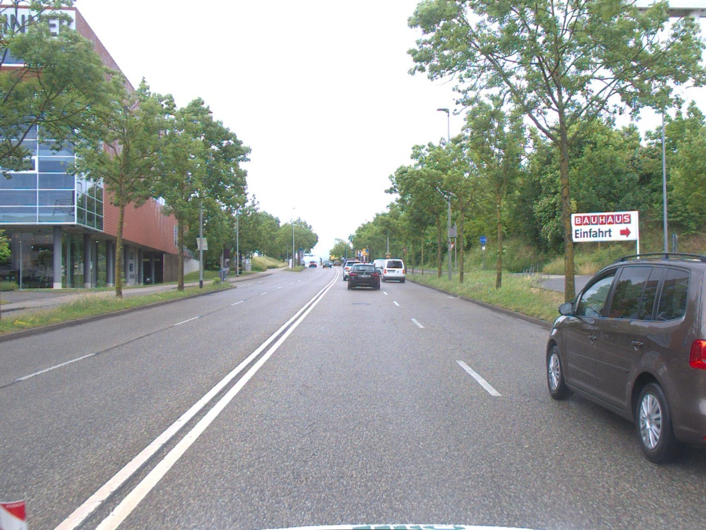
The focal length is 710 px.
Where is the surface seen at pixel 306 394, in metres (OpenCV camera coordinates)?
(-0.55, 1.46, 8.49)

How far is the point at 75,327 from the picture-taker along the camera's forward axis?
2022 cm

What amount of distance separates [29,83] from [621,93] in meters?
16.2

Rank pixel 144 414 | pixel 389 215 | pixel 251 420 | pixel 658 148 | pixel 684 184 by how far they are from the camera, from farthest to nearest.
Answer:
1. pixel 389 215
2. pixel 658 148
3. pixel 684 184
4. pixel 144 414
5. pixel 251 420

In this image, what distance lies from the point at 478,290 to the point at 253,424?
982 inches

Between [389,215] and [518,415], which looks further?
[389,215]

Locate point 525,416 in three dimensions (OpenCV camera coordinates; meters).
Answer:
(1.75, 1.46, 7.20)

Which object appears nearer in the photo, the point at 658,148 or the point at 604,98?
the point at 604,98

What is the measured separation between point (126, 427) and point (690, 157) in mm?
28661

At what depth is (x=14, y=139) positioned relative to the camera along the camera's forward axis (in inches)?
772

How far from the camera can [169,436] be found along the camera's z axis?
6.43m

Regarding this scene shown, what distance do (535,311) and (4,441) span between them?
16065 millimetres

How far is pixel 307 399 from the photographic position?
7.98 metres

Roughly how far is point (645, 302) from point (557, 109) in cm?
1444

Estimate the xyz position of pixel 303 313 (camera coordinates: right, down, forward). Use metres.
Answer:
(-1.51, 1.41, 21.69)

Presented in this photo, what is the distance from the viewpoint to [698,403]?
498 cm

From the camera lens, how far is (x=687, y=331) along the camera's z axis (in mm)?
5361

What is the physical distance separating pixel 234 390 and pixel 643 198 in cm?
4496

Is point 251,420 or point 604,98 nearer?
point 251,420

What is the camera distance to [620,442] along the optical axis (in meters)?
6.22

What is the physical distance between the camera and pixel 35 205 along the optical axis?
48568mm

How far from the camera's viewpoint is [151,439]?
20.8ft

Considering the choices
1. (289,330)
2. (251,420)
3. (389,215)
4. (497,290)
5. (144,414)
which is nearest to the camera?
(251,420)
